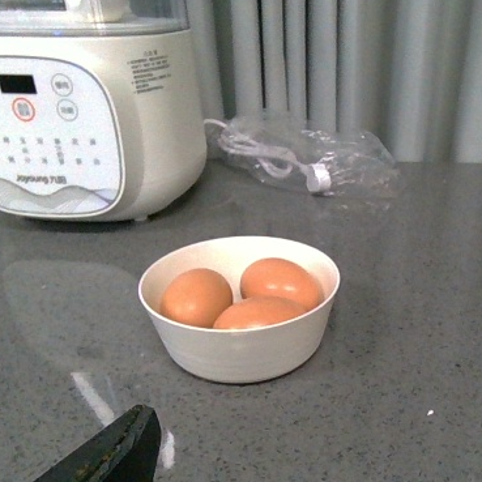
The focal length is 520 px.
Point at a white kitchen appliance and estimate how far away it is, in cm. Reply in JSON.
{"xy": [71, 93], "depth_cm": 40.8}
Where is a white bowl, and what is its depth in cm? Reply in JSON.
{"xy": [233, 357], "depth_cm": 27.6}
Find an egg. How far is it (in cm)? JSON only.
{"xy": [271, 276], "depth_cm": 32.7}
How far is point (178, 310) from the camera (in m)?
0.302
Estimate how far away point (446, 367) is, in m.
0.314
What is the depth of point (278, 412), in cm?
28.0
